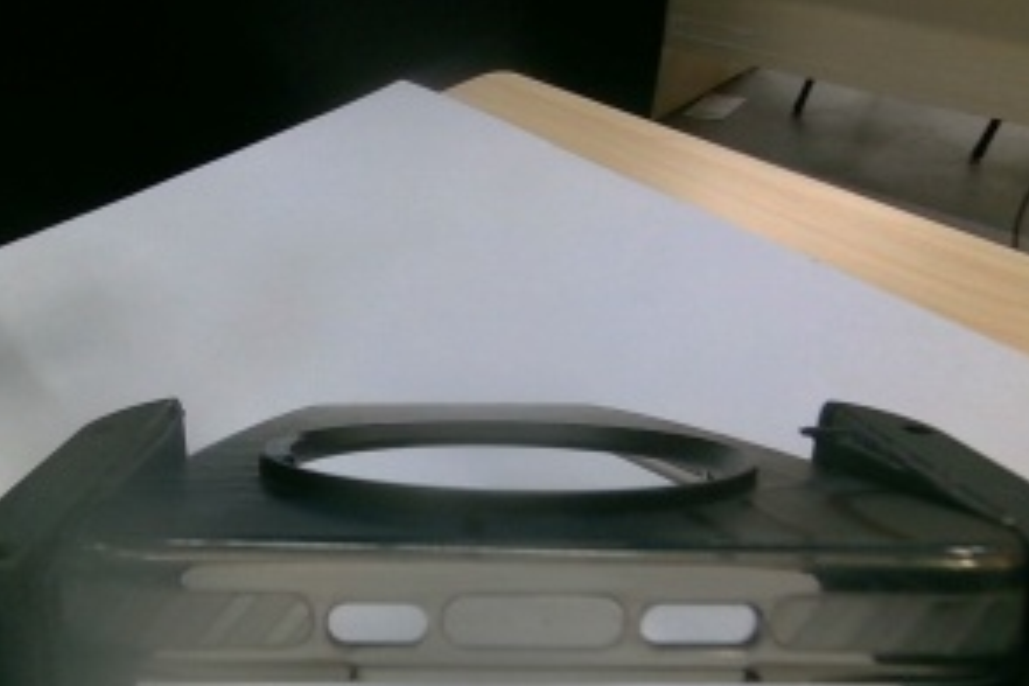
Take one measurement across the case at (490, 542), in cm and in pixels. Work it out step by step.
Real size ≈ 8.3 cm
Endpoints: (79, 539), (1020, 548)
Size in the image = √((1020 − 79)² + (548 − 539)²) = 941 px
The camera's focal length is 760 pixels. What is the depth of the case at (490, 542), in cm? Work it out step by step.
Depth = focal length × real size ÷ size in the image = 760 × 8.3 ÷ 941 = 6.7 cm
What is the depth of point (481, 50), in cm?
111.7
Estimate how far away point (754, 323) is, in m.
0.359
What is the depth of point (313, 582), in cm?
6.4
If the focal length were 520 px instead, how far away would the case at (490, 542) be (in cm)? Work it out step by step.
Depth = focal length × real size ÷ size in the image = 520 × 8.3 ÷ 941 = 4.6 cm
